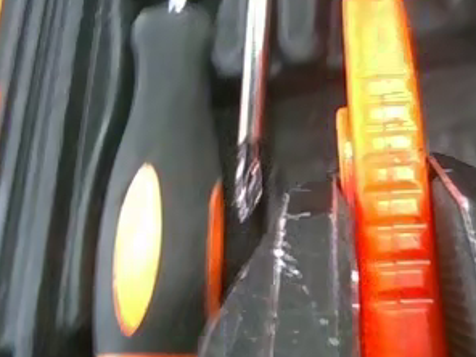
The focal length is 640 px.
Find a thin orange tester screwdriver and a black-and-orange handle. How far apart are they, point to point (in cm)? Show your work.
Thin orange tester screwdriver: pixel (381, 140), depth ≈ 9.1 cm
Black-and-orange handle: pixel (160, 245), depth ≈ 11.9 cm
Offset in the image plane ≈ 4.3 cm
Depth offset = 11.9 − 9.1 = 2.8 cm
Straight-line distance = √(offset in the image plane² + depth offset²) = √(4.3² + 2.8²) = 5.1 cm
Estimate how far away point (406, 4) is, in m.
0.122
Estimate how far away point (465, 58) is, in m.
0.124
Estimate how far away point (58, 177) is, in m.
0.127
